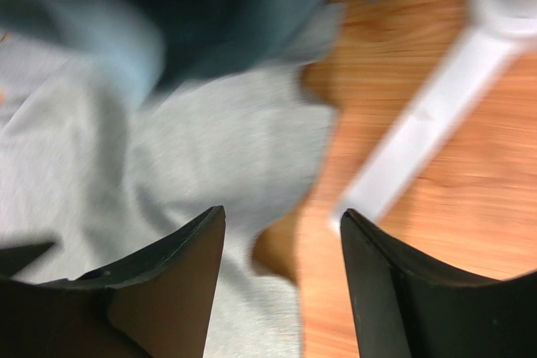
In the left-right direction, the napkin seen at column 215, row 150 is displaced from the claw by 62 mm left.
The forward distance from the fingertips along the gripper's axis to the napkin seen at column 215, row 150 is 127 mm.
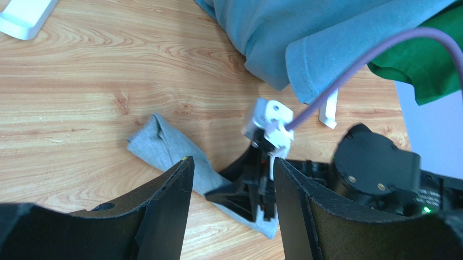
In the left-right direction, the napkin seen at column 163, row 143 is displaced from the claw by 96 mm left.
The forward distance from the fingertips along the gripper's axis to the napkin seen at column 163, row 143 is 107 mm.
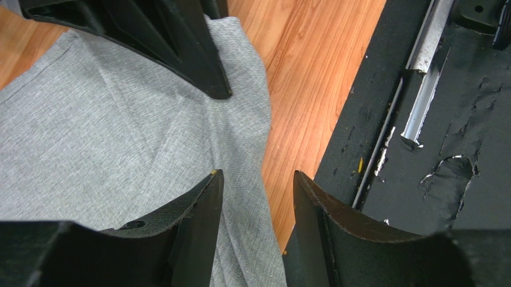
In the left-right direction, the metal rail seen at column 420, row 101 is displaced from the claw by 124 mm right.
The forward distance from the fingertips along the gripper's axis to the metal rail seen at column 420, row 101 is 73 mm.
